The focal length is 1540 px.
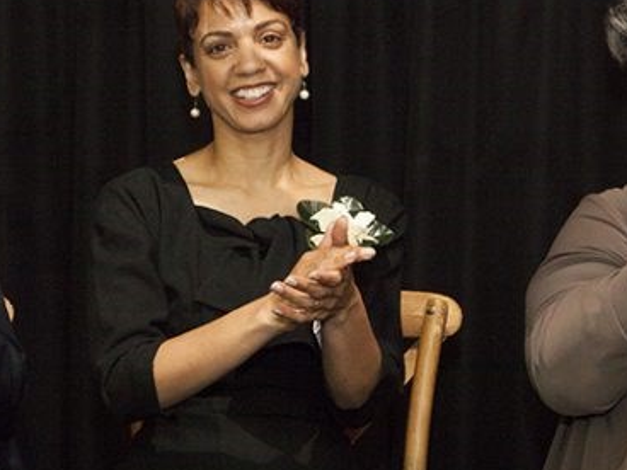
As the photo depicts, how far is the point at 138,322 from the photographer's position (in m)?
2.50

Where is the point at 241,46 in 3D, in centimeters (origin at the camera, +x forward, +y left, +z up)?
(264, 12, 32)

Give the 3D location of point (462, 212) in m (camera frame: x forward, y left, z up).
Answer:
(3.23, -0.31, 0.05)

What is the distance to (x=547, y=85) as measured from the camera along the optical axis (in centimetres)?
320

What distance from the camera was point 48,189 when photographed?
10.8 ft

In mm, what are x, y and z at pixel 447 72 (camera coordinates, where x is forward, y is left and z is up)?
(3218, -277, 339)

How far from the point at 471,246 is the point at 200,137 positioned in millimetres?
615

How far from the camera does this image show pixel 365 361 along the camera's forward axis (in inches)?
97.0

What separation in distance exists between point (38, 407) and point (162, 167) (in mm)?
849

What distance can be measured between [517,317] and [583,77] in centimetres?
52

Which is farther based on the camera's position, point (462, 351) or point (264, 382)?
point (462, 351)

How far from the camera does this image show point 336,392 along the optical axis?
2518 millimetres

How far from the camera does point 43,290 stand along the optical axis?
3320 millimetres

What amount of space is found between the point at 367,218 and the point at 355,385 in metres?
0.30

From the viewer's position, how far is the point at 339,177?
2.75 m

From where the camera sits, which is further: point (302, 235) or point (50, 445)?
point (50, 445)

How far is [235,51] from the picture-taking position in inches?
104

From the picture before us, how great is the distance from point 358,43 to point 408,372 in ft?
2.63

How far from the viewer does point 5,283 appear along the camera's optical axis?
3.31 m

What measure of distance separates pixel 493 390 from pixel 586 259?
0.79 metres

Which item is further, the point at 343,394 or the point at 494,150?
the point at 494,150
